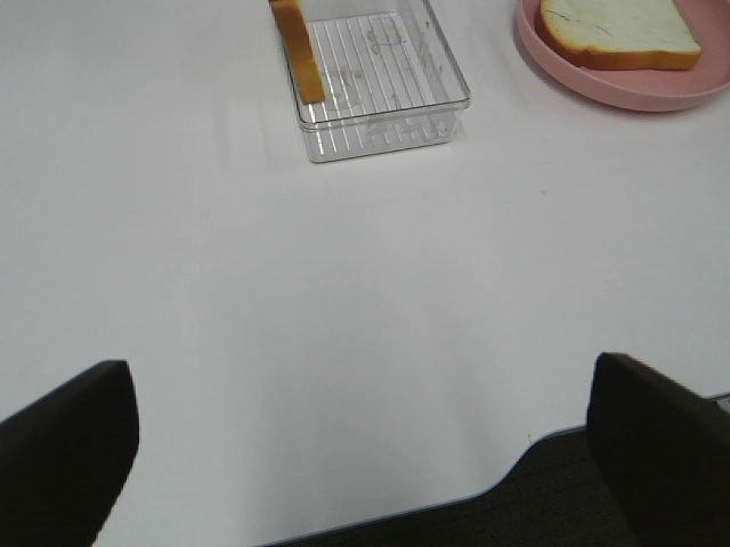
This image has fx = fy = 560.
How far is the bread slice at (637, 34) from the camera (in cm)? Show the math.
Real size ≈ 13.4 cm
Endpoints: (541, 34), (691, 34)
Size in pixels = 691 − 541 = 150 px
Depth = focal length × real size ÷ size in pixels = 560 × 13.4 ÷ 150 = 50.0 cm
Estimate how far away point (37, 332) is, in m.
0.368
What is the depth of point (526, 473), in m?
0.338
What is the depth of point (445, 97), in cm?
46.8
